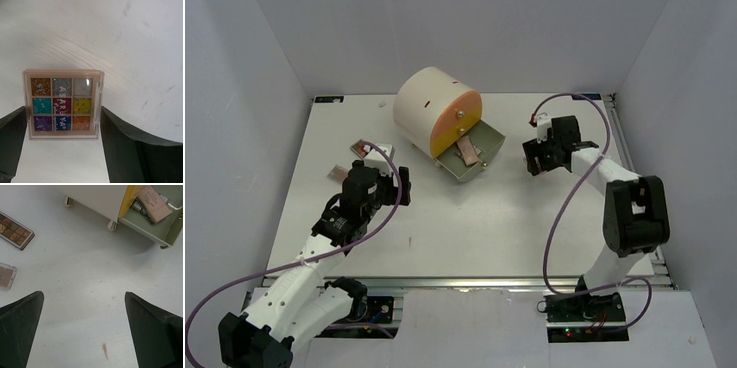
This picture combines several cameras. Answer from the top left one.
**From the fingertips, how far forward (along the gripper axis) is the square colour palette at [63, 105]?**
0.8cm.

